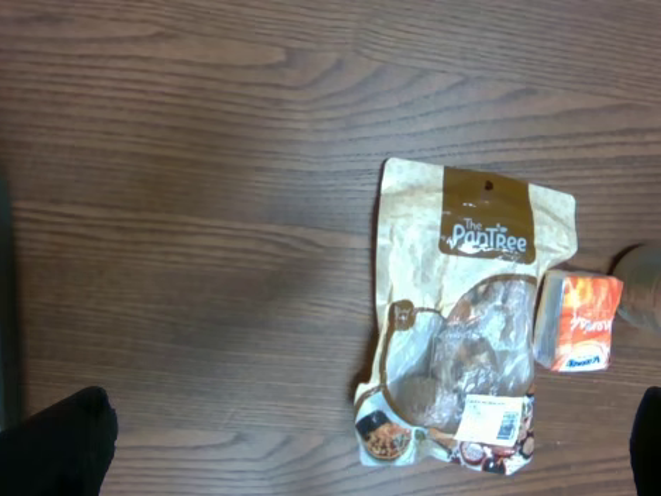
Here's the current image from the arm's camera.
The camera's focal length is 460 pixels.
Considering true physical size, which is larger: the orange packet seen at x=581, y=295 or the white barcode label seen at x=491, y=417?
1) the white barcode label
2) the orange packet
2
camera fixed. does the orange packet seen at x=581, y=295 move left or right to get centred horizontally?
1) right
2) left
2
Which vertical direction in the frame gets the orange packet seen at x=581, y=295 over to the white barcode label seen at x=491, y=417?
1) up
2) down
2
